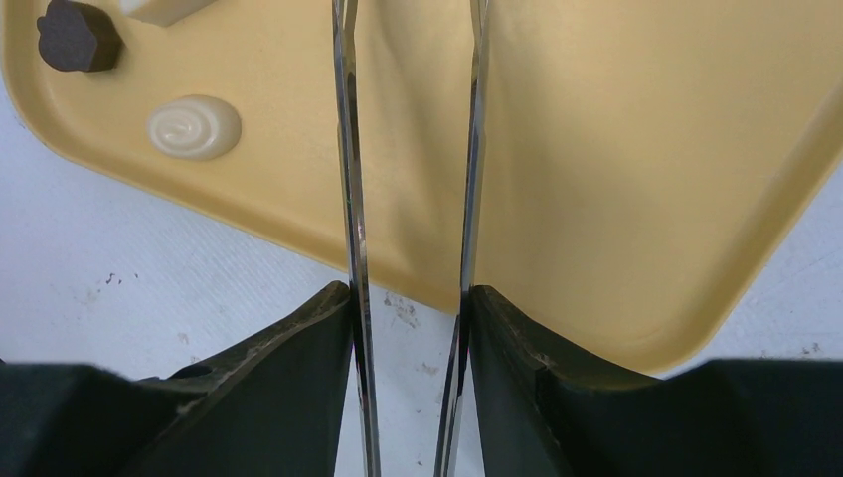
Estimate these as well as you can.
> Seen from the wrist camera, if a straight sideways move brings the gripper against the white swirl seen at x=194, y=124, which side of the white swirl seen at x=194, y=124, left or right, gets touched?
right
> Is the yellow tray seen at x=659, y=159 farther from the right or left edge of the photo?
left
